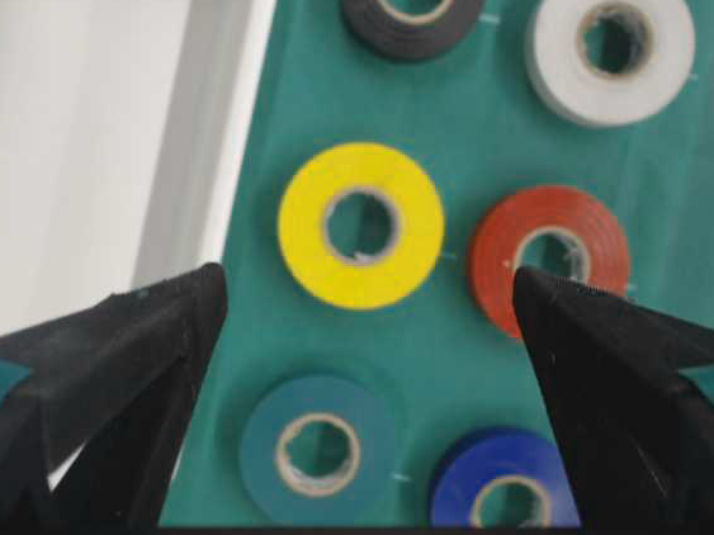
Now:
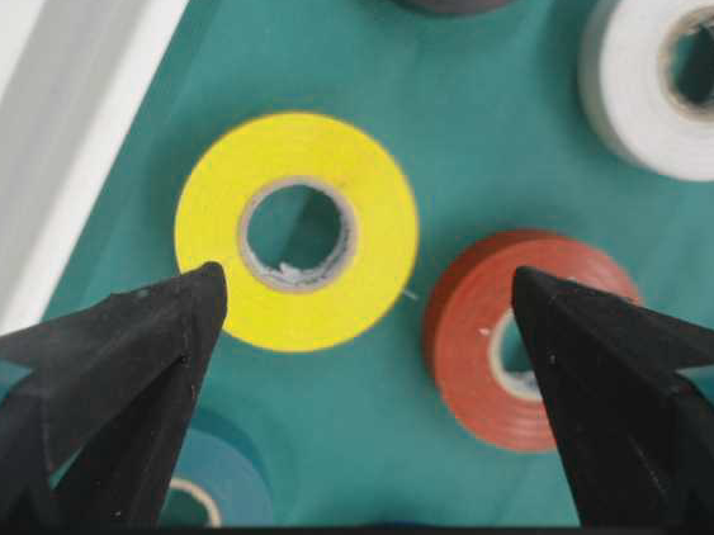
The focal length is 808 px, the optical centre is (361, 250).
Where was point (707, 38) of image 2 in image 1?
[613, 25]
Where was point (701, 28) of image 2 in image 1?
[604, 19]
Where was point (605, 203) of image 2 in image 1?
[574, 157]
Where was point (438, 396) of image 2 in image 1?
[491, 324]
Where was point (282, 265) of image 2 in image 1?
[357, 254]
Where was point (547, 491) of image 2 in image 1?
hidden
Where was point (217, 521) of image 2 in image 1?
[354, 438]
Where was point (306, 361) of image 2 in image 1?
[390, 319]
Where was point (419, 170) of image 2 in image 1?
[434, 167]
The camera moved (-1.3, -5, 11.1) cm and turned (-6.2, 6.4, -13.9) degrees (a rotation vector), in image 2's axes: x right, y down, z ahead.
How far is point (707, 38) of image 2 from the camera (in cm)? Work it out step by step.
Match in image 1: (613, 25)
Lens distortion: small
Corrected for the turn = (613, 25) rotated by (6.2, -6.4, 13.9) degrees = (581, -5)
Disparity in x = 581 − 707 = -126 px
Pixels from centre = 581 − 361 = 220 px
Depth = (focal length × move right − pixels from centre × move ahead) / disparity = (808 × (-1.3) − 220 × 11.1) / (-126) = (-1050.4 − 2442) / (-126) = -3492.4 / (-126) = 27.7 cm
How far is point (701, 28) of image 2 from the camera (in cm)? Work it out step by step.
Match in image 1: (604, 19)
Lens distortion: small
Corrected for the turn = (604, 19) rotated by (6.2, -6.4, 13.9) degrees = (574, -14)
Disparity in x = 574 − 701 = -127 px
Pixels from centre = 574 − 361 = 213 px
Depth = (focal length × move right − pixels from centre × move ahead) / disparity = (808 × (-1.3) − 213 × 11.1) / (-127) = (-1050.4 − 2364.3) / (-127) = -3414.7 / (-127) = 26.9 cm
